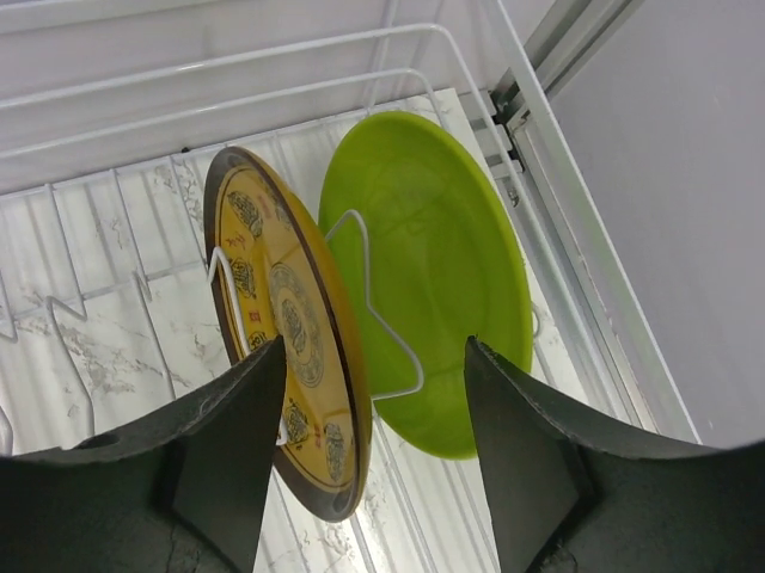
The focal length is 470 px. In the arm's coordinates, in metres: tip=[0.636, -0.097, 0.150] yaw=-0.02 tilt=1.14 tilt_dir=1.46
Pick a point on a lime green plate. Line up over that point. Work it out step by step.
Lime green plate: pixel (447, 281)
Going straight down, the gripper lands at: (331, 380)
Error right in the picture: about 0.036 m
Error up in the picture: about 0.034 m
Picture right, in the arm's axes = (cos(yaw), sin(yaw)) = (cos(-0.02), sin(-0.02)) = (1.000, -0.020)
Picture up, in the arm's axes = (-sin(yaw), cos(yaw)) = (0.020, 1.000)
Move = error right * picture right + error up * picture up = 0.036 * (1.000, -0.020) + 0.034 * (0.020, 1.000) = (0.037, 0.033) m
New position = tip + move = (0.636, -0.097) + (0.037, 0.033) = (0.673, -0.064) m
Length of the move = sqrt(0.037^2 + 0.033^2) = 0.050 m
Already lined up (within 0.02 m)? 0.050 >= 0.02, so no
